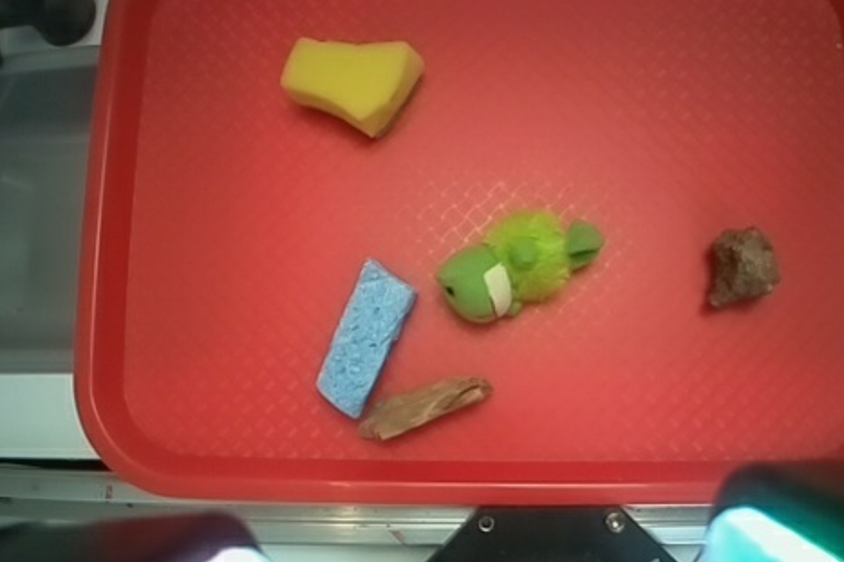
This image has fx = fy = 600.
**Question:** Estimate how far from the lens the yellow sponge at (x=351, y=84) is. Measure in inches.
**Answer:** I'd say 10.5 inches.

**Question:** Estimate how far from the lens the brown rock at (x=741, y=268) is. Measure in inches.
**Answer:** I'd say 10.7 inches.

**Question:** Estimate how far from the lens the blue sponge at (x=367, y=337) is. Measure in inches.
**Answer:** I'd say 10.5 inches.

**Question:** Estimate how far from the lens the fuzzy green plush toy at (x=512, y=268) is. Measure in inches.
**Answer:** I'd say 10.1 inches.

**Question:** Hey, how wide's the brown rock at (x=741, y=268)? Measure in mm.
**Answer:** roughly 32 millimeters

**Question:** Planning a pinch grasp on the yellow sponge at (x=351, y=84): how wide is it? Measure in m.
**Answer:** Close to 0.036 meters.

